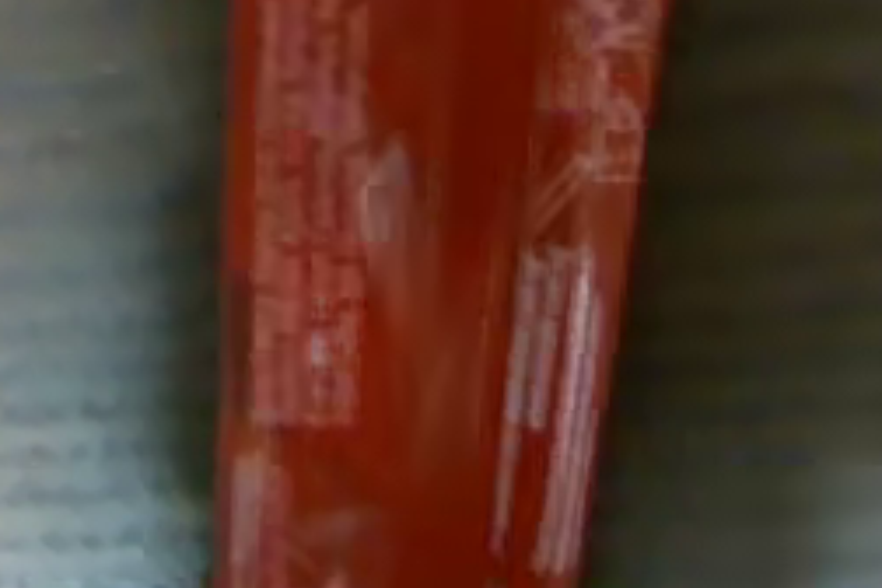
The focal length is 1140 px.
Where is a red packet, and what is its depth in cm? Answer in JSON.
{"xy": [421, 383], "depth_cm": 7.8}
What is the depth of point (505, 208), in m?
0.074
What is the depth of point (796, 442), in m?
0.088
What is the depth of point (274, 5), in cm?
7.1
